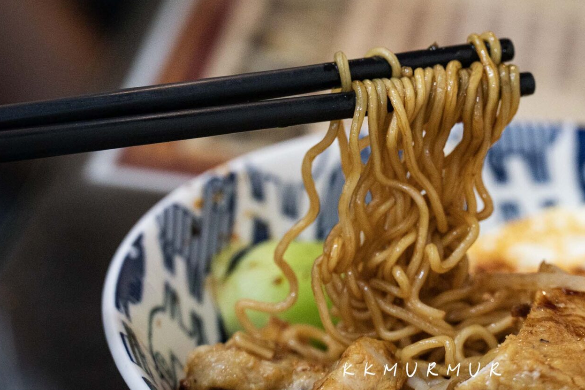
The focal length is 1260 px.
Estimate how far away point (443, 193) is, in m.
0.315
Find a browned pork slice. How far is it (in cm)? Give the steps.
Position in the image: (250, 375)
Endpoints: (186, 372), (319, 379)
Size in the image = √((319 - 186)² + (379 - 372)²) = 133 px
Physical size ≈ 3.1 cm
Depth = focal length × physical size / size in the image = 1260 × 3.1 / 133 = 29.4 cm
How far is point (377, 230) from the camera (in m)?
0.314
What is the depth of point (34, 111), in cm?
26.5
